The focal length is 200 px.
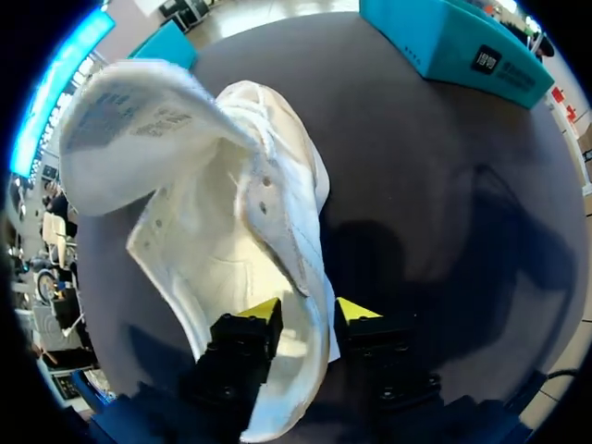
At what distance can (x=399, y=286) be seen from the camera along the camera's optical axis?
15.7 cm

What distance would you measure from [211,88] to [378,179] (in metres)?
0.300

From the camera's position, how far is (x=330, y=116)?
0.189 m

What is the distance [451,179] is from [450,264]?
8.7 cm

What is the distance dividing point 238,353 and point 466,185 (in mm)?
241

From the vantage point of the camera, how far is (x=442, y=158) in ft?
0.542

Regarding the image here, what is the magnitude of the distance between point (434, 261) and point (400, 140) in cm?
12.7

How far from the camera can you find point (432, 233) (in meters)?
0.158

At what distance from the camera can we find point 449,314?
0.470ft

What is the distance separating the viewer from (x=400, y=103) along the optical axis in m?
0.181

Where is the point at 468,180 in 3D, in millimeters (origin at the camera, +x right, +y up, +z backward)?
(176, 52, -157)

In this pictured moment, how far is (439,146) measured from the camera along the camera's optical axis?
0.548ft

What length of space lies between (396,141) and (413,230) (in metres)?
0.093

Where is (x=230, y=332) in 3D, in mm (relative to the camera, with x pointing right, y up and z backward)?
(-34, -45, -70)

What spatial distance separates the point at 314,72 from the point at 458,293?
1.042ft

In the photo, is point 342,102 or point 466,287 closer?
point 466,287

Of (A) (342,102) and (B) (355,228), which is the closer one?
(B) (355,228)

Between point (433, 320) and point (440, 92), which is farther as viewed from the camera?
point (440, 92)

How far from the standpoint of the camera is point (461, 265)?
148mm

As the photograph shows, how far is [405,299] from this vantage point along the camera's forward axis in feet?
0.504

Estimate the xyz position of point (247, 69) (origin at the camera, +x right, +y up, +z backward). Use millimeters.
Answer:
(-99, 254, -226)
